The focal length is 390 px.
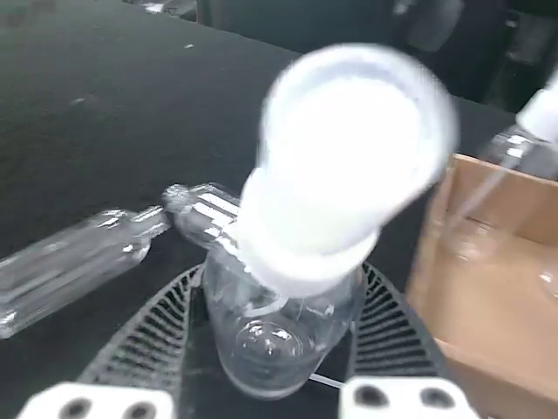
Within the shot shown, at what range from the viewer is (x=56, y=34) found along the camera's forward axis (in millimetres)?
444

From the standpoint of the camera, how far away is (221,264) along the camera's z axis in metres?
0.108

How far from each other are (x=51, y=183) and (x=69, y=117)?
0.079m

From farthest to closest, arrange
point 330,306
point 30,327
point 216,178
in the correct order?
point 216,178 > point 30,327 > point 330,306

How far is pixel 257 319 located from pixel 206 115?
281 millimetres

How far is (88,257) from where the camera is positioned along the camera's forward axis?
10.17 inches

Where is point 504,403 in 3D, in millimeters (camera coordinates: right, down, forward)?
(116, 101, 199)

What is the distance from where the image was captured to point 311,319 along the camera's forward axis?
10.4cm

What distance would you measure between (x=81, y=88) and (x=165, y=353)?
1.167 feet

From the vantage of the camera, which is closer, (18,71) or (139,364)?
(139,364)

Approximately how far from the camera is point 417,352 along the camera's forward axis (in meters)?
0.089

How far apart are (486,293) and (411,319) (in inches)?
7.42

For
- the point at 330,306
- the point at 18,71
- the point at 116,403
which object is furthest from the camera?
the point at 18,71

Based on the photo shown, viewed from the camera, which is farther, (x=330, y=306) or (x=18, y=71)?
(x=18, y=71)

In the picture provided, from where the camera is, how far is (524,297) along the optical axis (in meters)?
0.252

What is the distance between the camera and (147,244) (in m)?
0.269

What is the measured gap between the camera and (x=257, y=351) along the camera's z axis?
0.356ft

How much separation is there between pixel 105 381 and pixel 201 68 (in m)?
0.367

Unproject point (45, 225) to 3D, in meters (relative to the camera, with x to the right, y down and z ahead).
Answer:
(-0.160, 0.015, 0.278)

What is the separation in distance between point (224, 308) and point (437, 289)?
7.50 inches

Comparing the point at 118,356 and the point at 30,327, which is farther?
the point at 30,327

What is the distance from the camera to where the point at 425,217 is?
0.293 metres

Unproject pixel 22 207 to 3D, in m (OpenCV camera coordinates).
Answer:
(-0.182, 0.002, 0.287)
